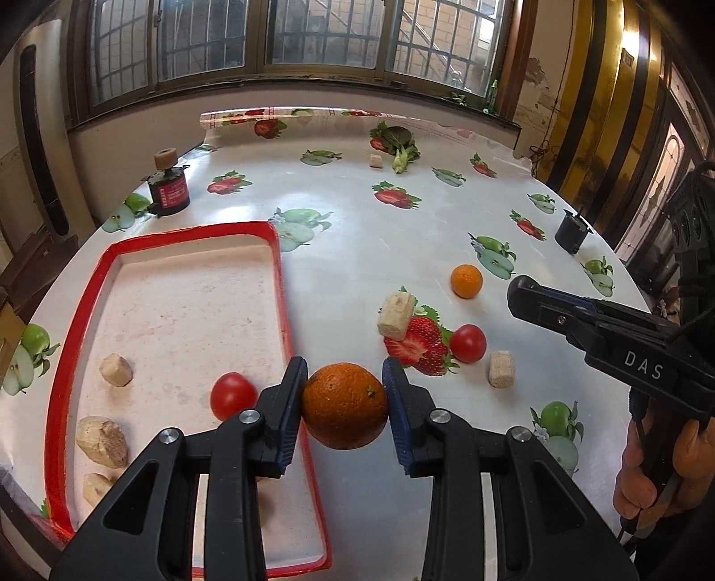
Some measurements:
[request] Find the distance between the spot at <239, 255> and the camera.
[reply] roughly 27.6 centimetres
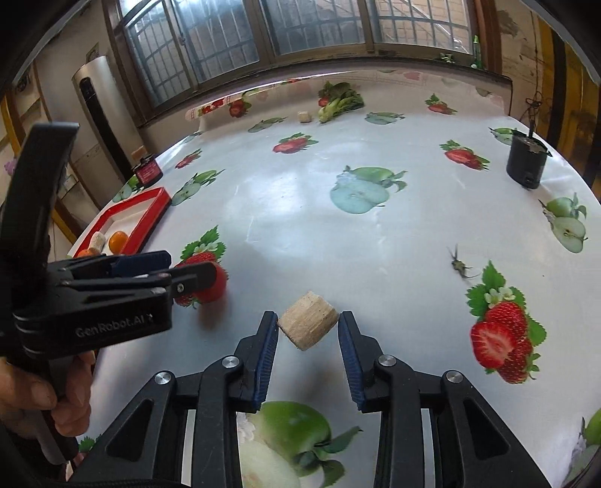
[request] Find the distance between the spot at <392, 308> and the camera.
[reply] roughly 14.3 centimetres
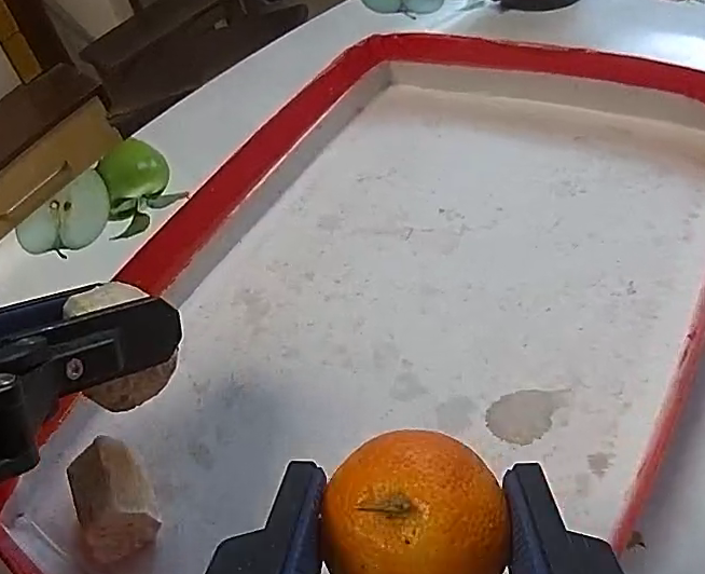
[request] Find the distance between the spot at <487, 233> and the camera.
[reply] roughly 25.6 centimetres
